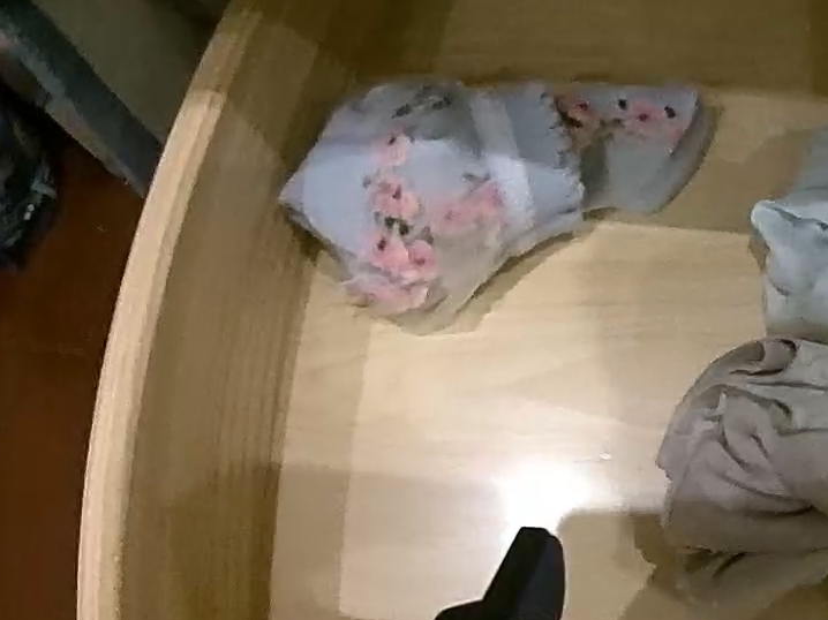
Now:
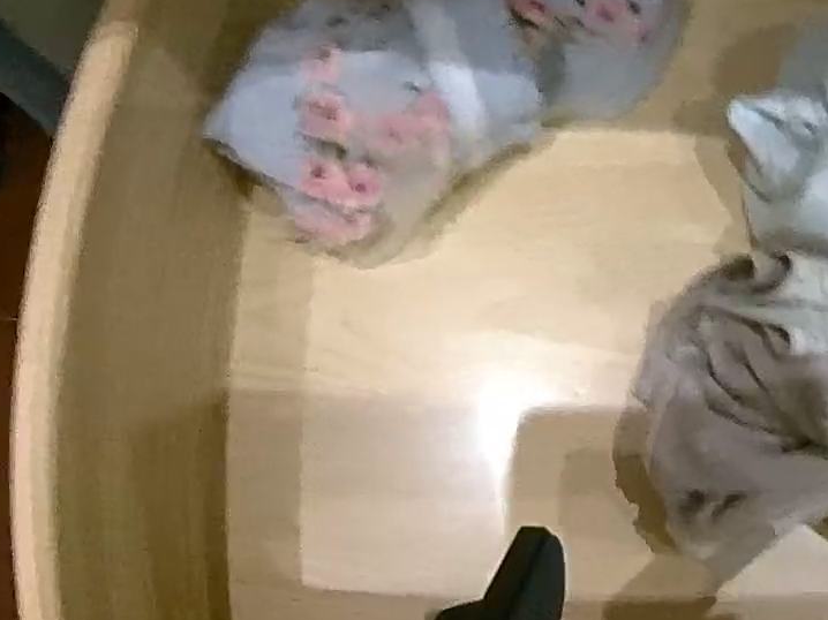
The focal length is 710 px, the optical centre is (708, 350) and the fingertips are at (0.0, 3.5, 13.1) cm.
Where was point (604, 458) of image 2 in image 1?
[624, 519]
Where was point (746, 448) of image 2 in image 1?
[751, 512]
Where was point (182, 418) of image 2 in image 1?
[240, 458]
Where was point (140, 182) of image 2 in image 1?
[218, 239]
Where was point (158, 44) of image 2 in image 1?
[241, 114]
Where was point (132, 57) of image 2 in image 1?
[217, 124]
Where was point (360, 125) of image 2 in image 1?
[422, 206]
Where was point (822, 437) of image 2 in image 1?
[820, 504]
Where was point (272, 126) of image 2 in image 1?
[343, 199]
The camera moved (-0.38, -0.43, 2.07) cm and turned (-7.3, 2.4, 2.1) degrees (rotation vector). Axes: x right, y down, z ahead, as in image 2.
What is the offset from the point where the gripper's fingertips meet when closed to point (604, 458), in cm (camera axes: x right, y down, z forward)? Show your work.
Match in image 1: (624, 519)
Lens distortion: too large to triangulate
Estimated depth ≈ 18.9 cm
Right of the camera = (x - centre x) × depth / focal length = (604 - 708) × 18.9 / 710 = -2.8 cm
Down from the camera = (y - centre y) × depth / focal length = (458 - 350) × 18.9 / 710 = 2.9 cm
Offset = (right, down, depth) - fingertips = (-2.8, 2.9, 18.9) - (0.0, 3.5, 13.1) = (-2.8, -0.6, 5.8) cm
Between the fingers? no
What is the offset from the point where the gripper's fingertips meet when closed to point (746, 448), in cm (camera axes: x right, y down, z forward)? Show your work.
Match in image 1: (751, 512)
Lens distortion: small
With the camera's turn undone = (751, 512) rotated by (7.3, -2.4, -2.1) degrees = (725, 418)
Parallax in y = 418 - 448 = -30 px
Pixels from centre = 418 - 350 = 68 px
Depth = (focal length × move down - pixels from centre × move ahead) / parallax = (710 × (-0.43) - 68 × 2.07) / (-30) = (-305.3 - 140.76) / (-30) = -446.06 / (-30) = 14.9 cm
Right of the camera = (x - centre x) × depth / focal length = (746 - 708) × 14.9 / 710 = 0.8 cm
Down from the camera = (y - centre y) × depth / focal length = (448 - 350) × 14.9 / 710 = 2.1 cm
Offset = (right, down, depth) - fingertips = (0.8, 2.1, 14.9) - (0.0, 3.5, 13.1) = (0.8, -1.4, 1.8) cm
Between the fingers? no
